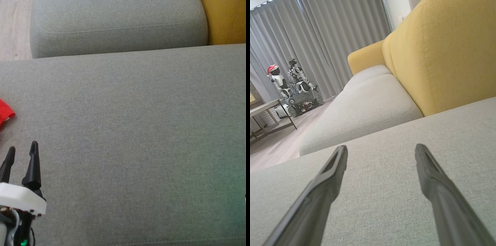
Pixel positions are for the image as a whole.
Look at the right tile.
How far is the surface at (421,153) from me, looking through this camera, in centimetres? Around 9.6 centimetres
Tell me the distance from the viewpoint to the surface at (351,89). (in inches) Around 53.9 inches
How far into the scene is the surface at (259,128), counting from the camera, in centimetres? Around 286.1 centimetres
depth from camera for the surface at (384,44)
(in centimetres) Around 207.0 centimetres
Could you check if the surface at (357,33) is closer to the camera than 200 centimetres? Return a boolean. False
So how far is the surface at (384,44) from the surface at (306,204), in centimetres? Around 222.7 centimetres
